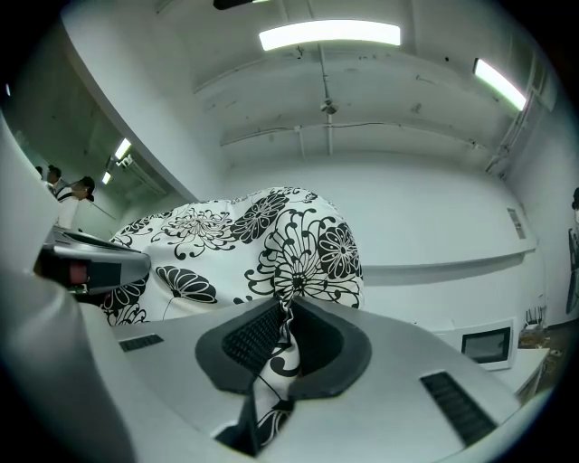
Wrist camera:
Operator: how far away is the spot at pixel 260,323 from the camera in this shot
(Unit: mm) Digits only.
Robot: 70
Operator: Check whether the distance from the camera to the spot at pixel 316,293 is below 250 mm. Return a boolean.
Robot: true
Operator: Depth estimate for the spot at pixel 347,320, please. (Unit: mm) Digits only.
Robot: 63
Operator: Who is nearer to the camera, the spot at pixel 308,332 or the spot at pixel 280,262?
Robot: spot at pixel 308,332
Operator: When you look at this picture and think about how far things are from the camera, which would you say is nearer, the spot at pixel 260,269 or the spot at pixel 230,315?
Robot: spot at pixel 230,315
